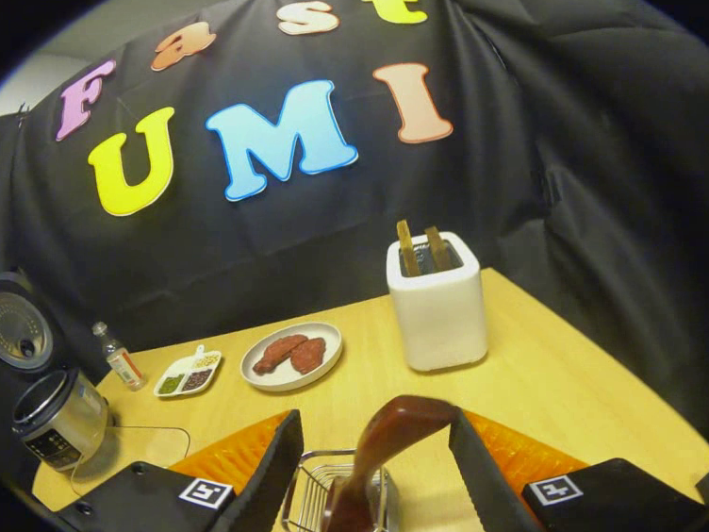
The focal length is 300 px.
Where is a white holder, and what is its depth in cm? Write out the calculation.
Position in the image: (436, 299)
Opposite edges: (395, 310), (481, 292)
Size in pixels = sqrt((481 - 395)**2 + (310 - 292)**2) = 88 px
Physical size ~ 11.0 cm
Depth = focal length * physical size / size in pixels = 300 * 11.0 / 88 = 37.5 cm
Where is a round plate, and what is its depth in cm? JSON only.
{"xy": [278, 381], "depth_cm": 48.5}
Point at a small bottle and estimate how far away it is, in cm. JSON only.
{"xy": [131, 376], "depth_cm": 52.3}
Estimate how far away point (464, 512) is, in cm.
19.5
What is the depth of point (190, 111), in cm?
58.8
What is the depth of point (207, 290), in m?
0.764
